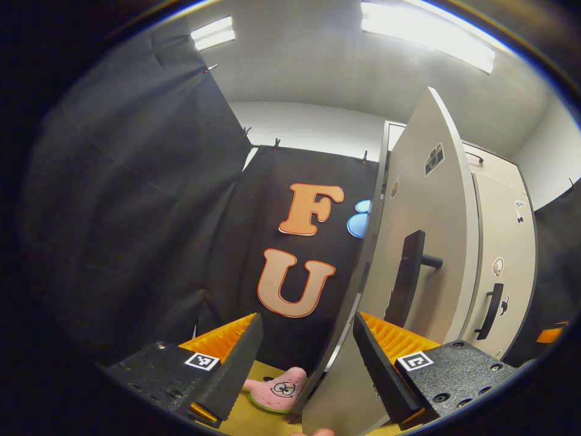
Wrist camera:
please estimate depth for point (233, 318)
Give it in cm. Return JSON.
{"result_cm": 72.0}
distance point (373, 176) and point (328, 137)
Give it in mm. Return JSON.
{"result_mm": 609}
